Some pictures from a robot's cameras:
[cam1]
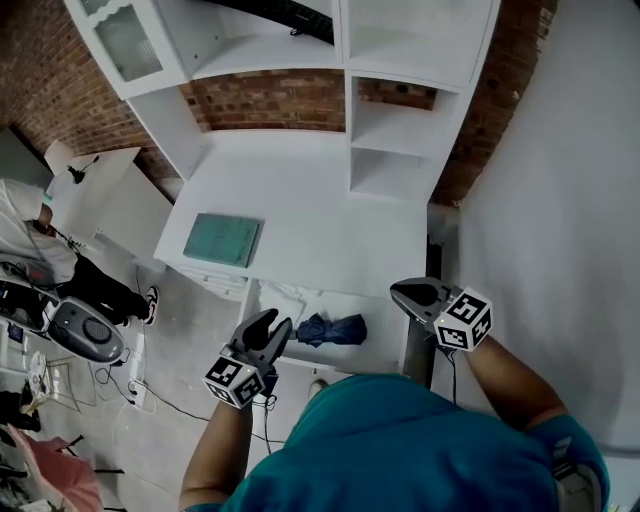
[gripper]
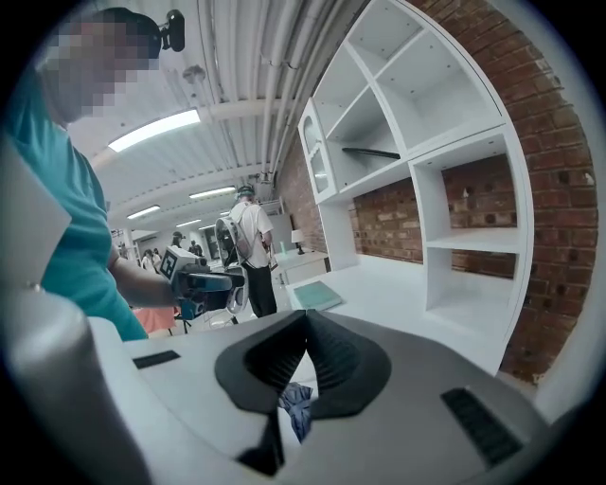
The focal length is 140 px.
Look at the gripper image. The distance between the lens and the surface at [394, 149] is 0.55 m.
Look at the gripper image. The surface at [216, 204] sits 3.98 m from the camera.
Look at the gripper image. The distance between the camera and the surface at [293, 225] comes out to 3.07 m.
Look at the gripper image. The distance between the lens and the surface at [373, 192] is 0.84 m.
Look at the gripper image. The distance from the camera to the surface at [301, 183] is 2.04 m.
